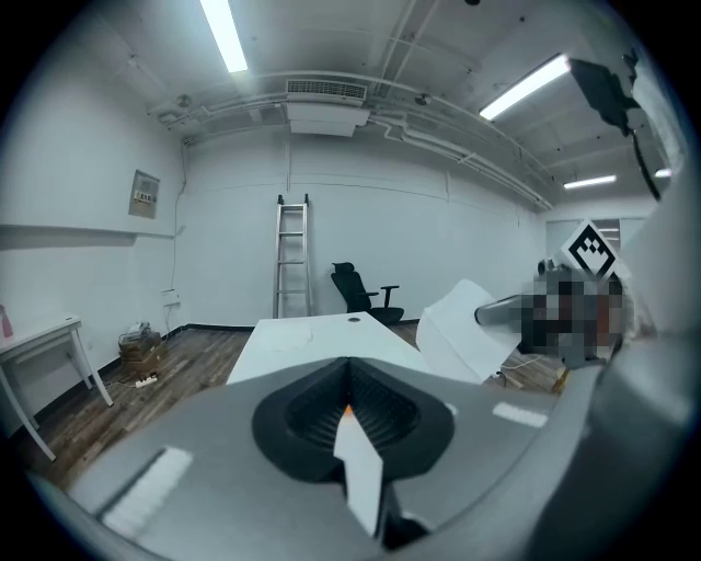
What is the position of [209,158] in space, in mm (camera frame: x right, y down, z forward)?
(-1843, -1715, 1557)

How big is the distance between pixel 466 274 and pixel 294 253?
271.5 cm

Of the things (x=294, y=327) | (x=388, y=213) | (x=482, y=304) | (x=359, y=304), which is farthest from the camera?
(x=388, y=213)

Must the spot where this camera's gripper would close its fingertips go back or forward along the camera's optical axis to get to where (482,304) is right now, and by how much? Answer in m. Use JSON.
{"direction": "forward", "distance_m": 0.068}

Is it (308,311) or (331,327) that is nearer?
(331,327)

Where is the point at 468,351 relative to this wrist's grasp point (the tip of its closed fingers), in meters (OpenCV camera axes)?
(0.150, 0.034, 0.060)

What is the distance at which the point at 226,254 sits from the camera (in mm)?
1811

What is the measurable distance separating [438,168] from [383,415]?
10.348 ft

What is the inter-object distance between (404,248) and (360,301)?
102.5 centimetres

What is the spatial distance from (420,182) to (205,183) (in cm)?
302.5

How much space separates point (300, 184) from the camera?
187.1 cm

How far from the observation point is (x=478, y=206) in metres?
2.276

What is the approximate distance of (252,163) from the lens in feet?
5.576

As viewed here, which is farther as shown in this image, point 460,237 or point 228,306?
point 460,237

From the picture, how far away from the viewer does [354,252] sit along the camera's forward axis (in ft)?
6.815

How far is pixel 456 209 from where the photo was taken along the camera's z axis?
2.222m

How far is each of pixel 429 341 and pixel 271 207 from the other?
2164 millimetres

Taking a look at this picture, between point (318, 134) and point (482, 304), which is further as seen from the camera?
point (318, 134)

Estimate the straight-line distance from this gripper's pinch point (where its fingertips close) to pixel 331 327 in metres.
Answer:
0.640

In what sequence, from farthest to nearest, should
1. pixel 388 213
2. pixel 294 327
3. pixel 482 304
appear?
pixel 388 213 > pixel 294 327 > pixel 482 304

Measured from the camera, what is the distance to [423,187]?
6.898 ft

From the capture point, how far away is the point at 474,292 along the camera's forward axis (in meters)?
0.194

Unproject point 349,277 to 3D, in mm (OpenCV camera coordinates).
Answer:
(77, -55, 1960)

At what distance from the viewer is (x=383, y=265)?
215.5cm

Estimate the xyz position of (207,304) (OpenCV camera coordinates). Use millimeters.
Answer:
(-1842, 295, 1848)

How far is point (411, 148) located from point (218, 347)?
375.7 cm

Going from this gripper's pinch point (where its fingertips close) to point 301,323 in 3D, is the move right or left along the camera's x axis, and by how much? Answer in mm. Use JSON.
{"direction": "left", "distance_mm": 208}
